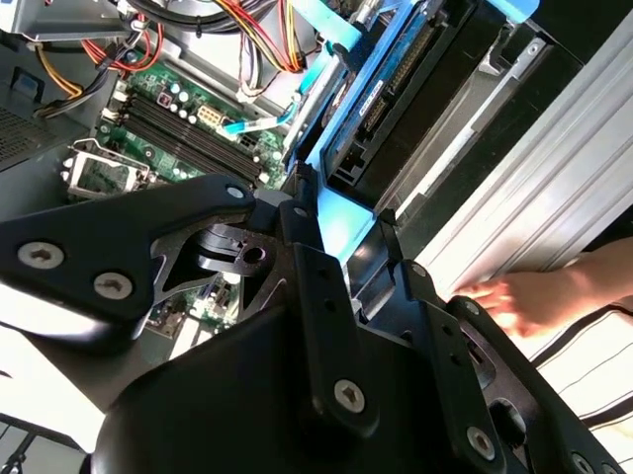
Which one is closer up, pixel <584, 204> or pixel <346, 197>? Reply in plain English.
Answer:
Pretty sure it's pixel <346, 197>.
What's the front-to-back distance from pixel <369, 151> to pixel <574, 163>, relative to the camera? Reply in plain English.
Answer:
0.245 m behind.
Which of pixel <377, 176> and pixel <292, 52> is the camera farther from? Reply in plain English.
Answer:
It would be pixel <292, 52>.
How far from the camera would you say pixel <298, 81> is? Reply in plain English.
Answer:
The depth is 0.352 m.
How far apart are pixel <298, 81> and pixel <377, 176> in real space, point to point? Reply in plain English.
Answer:
Approximately 0.238 m.
Please estimate how far pixel <584, 204> lies from pixel <369, 151>. Reply in plain English.
Answer:
About 0.376 m, straight-line.
